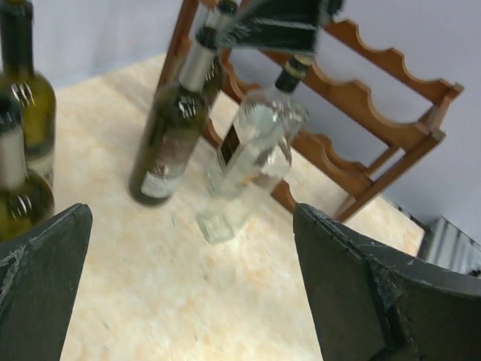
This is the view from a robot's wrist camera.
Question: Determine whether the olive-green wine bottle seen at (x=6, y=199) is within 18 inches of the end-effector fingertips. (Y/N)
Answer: Y

